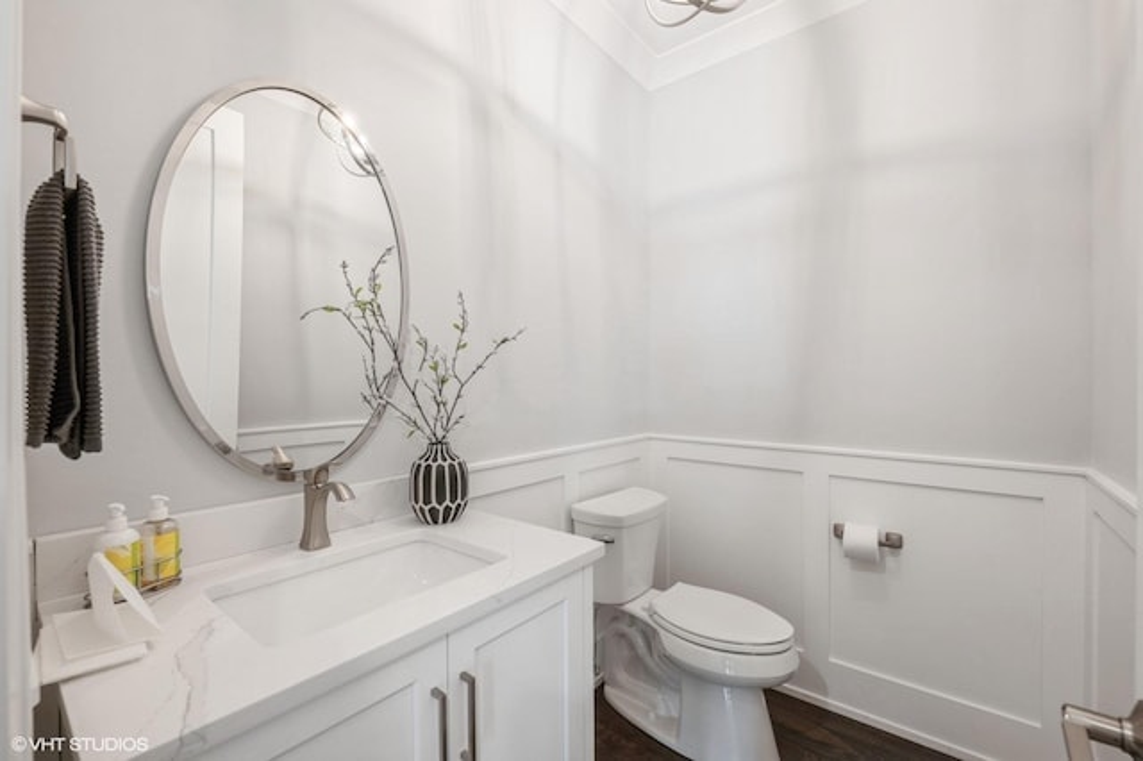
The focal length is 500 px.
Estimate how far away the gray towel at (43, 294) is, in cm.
57.2
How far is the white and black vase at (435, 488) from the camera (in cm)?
131.7
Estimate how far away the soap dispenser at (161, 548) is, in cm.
91.1
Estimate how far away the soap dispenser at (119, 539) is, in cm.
86.2
